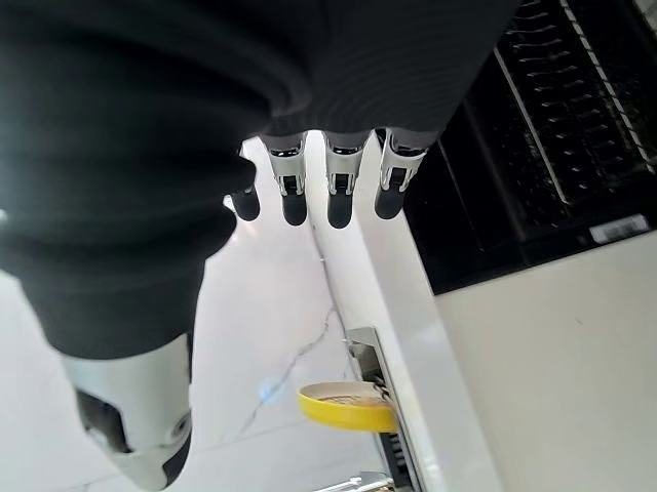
the depth at the spot at pixel (339, 222) (millimetres)?

182 millimetres.

Could you estimate how far the spot at pixel (515, 435) is from the camera (millimetres)?

275 millimetres.

From the camera, how far is the spot at pixel (621, 289) (millimetres)?

293 millimetres.

